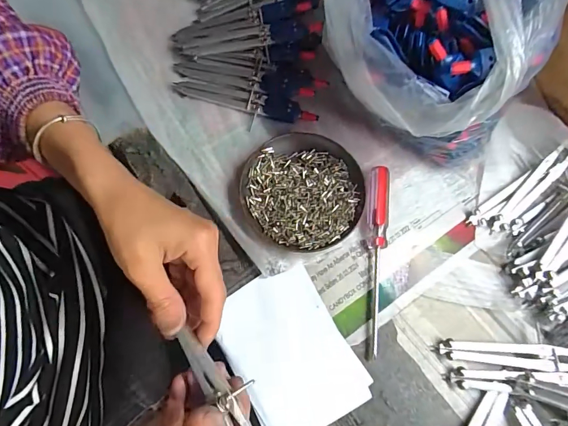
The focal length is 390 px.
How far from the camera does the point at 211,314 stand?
277 millimetres

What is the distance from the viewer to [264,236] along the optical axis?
0.355 metres

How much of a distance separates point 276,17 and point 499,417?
1.431 feet

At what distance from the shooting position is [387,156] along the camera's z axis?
40.3 cm

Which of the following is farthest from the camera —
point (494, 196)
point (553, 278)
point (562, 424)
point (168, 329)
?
point (494, 196)

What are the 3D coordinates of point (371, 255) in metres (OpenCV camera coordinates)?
(0.083, 0.041, 0.367)

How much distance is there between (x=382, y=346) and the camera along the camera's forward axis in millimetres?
342

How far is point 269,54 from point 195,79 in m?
0.083

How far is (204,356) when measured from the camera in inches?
10.93

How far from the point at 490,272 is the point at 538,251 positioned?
48mm

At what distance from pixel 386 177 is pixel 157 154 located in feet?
0.730

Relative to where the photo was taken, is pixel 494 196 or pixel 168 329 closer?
pixel 168 329

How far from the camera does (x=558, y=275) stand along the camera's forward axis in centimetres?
35.0

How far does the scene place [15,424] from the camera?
1.029 ft

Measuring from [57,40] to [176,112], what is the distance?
121 millimetres

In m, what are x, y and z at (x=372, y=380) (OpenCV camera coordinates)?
(0.076, 0.144, 0.331)

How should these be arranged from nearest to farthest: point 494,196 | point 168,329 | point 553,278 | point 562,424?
1. point 168,329
2. point 562,424
3. point 553,278
4. point 494,196

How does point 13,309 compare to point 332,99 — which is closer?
point 13,309

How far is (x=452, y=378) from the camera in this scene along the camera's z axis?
0.331m

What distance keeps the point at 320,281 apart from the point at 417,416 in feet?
0.451

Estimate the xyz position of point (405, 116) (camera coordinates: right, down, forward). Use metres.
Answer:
(0.098, -0.078, 0.312)

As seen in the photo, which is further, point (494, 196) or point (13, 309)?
point (494, 196)

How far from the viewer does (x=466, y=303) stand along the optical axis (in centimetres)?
35.2
